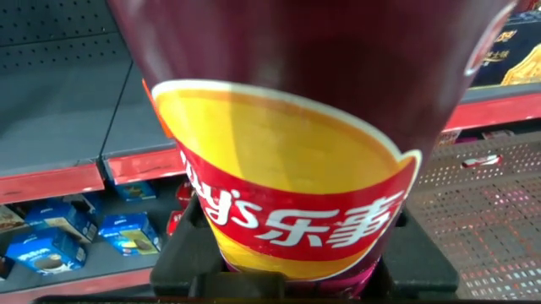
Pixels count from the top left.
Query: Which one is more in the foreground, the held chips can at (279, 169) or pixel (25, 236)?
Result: held chips can at (279, 169)
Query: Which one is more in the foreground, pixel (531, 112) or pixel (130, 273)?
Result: pixel (531, 112)
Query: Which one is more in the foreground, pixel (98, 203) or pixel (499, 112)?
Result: pixel (499, 112)
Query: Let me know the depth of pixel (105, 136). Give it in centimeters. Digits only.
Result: 42.5
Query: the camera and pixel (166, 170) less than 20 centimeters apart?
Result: no
